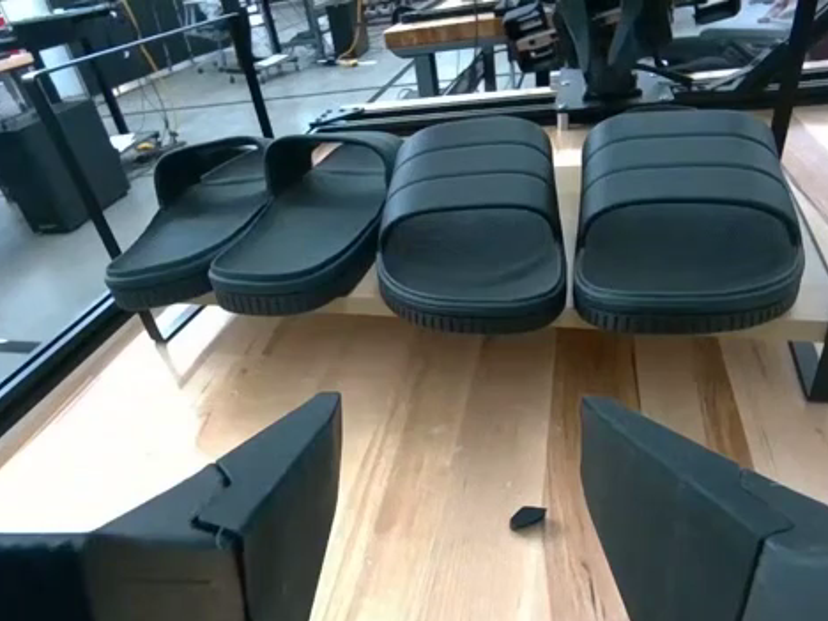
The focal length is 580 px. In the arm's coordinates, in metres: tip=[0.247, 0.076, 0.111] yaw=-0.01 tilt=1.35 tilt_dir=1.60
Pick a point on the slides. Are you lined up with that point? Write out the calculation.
Slides: pixel (478, 223)
Where the gripper would land, going straight down: below the image
Error right in the image ≈ 0.014 m
Error up in the image ≈ 0.193 m
Image right, in the arm's axes = (cos(yaw), sin(yaw)) = (cos(-0.01), sin(-0.01)) = (1.000, -0.010)
Image up, in the arm's axes = (-sin(yaw), cos(yaw)) = (0.010, 1.000)
Move = error right × image right + error up × image up = 0.014 × (1.000, -0.010) + 0.193 × (0.010, 1.000) = (0.016, 0.193) m
Goal = tip + move = (0.247, 0.076) + (0.016, 0.193) = (0.263, 0.269) m
Distance to move = √(0.016² + 0.193²) = 0.194 m
Lined up (within 0.02 m)? 0.194 ≥ 0.02, so no
